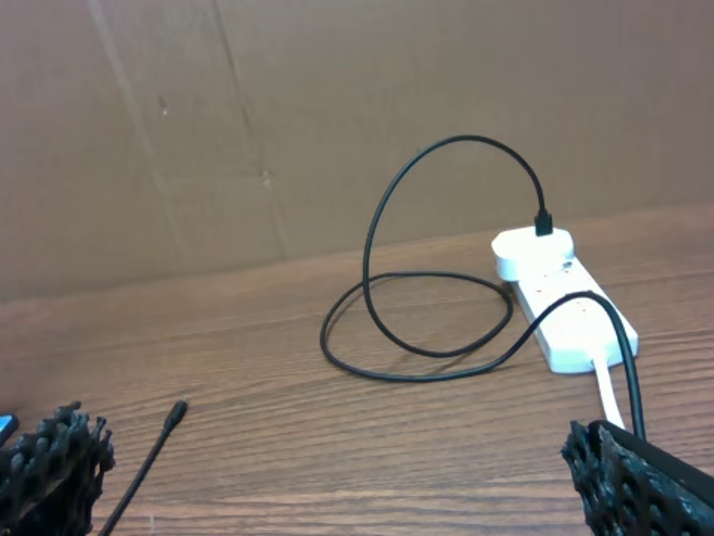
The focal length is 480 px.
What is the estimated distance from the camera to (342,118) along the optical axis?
1.888 ft

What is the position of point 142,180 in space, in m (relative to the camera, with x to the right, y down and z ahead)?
(-0.284, -0.115, 0.629)

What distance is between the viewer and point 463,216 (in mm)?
620

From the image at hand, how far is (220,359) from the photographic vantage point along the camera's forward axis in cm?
47.0

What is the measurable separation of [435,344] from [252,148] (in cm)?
34.1

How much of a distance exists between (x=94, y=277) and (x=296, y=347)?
16.19 inches

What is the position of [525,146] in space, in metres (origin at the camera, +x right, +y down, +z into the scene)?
(0.200, -0.144, 0.575)

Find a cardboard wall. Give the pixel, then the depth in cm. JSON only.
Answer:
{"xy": [247, 121], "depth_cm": 58.5}

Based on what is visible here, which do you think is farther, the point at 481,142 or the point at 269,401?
the point at 481,142

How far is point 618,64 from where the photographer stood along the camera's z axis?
1.735 feet

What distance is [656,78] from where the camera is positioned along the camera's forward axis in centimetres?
53.3

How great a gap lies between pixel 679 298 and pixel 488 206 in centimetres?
24.6

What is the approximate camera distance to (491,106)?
1.829 feet

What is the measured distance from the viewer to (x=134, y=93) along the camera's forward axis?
579 millimetres

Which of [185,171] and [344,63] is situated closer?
[344,63]

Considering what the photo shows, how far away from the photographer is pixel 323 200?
62.4cm

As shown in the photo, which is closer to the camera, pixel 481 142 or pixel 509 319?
pixel 509 319

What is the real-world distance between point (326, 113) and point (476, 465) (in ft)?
1.391
